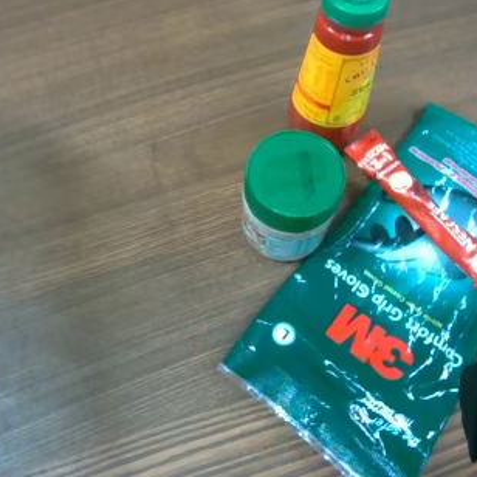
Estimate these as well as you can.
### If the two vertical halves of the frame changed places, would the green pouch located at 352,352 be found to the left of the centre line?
yes

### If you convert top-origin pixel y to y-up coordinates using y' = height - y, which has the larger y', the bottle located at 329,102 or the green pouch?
the bottle

